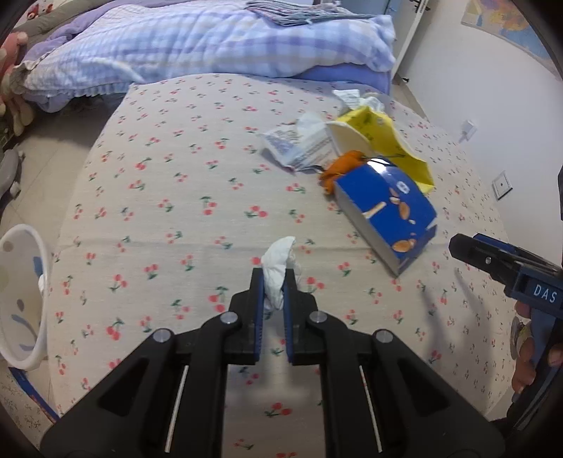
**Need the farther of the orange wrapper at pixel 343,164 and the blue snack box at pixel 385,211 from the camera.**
The orange wrapper.

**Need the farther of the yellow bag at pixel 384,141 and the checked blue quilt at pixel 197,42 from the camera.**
The checked blue quilt.

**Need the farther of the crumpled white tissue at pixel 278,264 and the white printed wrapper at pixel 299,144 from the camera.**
The white printed wrapper.

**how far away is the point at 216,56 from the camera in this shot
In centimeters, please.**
Approx. 29.1 cm.

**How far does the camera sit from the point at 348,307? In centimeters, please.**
Approx. 15.1 cm.

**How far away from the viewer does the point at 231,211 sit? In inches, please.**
Approx. 7.0 in.

